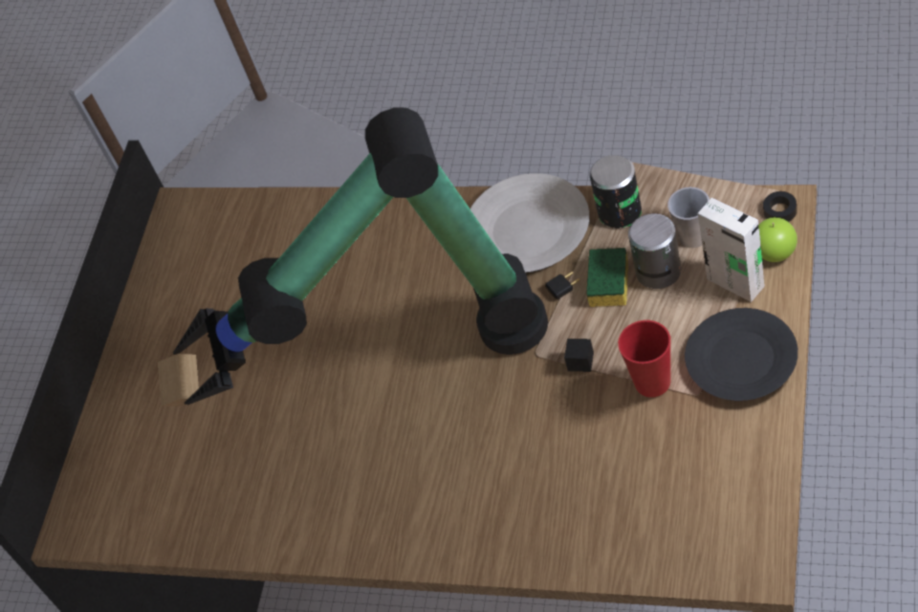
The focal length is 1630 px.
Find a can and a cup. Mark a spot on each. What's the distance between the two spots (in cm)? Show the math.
Can: at (615, 191), depth ~ 265.0 cm
Cup: at (647, 356), depth ~ 253.0 cm
Gap in the image plane ~ 26.6 cm
Depth gap = 265.0 - 253.0 = 12.0 cm
Distance = sqrt(gap in the image plane**2 + depth gap**2) = sqrt(26.6**2 + 12.0**2) = 29.2 cm
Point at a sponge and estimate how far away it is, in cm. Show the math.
Location: (607, 277)
Edge pixels: (587, 277), (626, 277)
Size in pixels = 626 - 587 = 39 px
Real size ~ 6.3 cm
Distance = focal length * real size / size in pixels = 1630 * 6.3 / 39 = 263.3 cm
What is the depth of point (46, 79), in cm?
466.4
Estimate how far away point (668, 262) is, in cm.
259.0
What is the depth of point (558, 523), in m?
2.429
